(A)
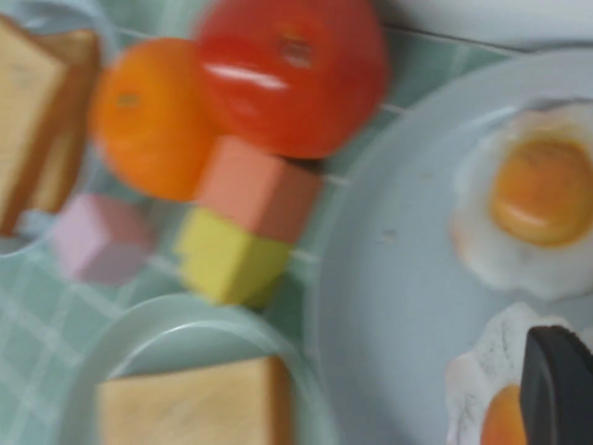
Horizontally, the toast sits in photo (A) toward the left.
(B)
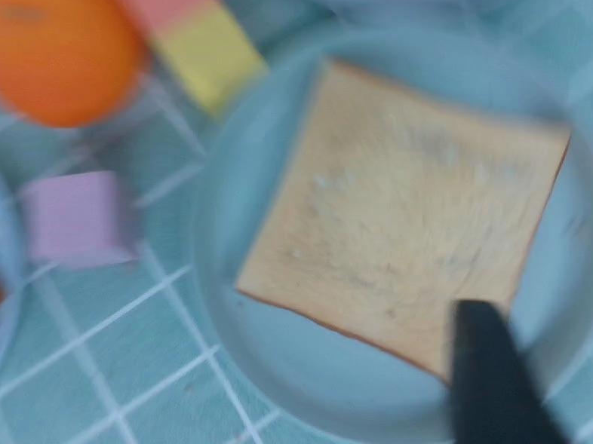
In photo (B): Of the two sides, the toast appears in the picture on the right.
